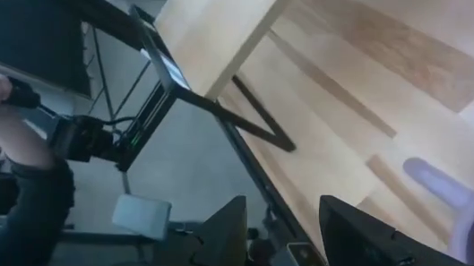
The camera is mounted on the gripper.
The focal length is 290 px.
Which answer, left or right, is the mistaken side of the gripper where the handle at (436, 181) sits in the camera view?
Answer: Left.
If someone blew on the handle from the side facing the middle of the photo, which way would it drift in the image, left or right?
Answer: Right.
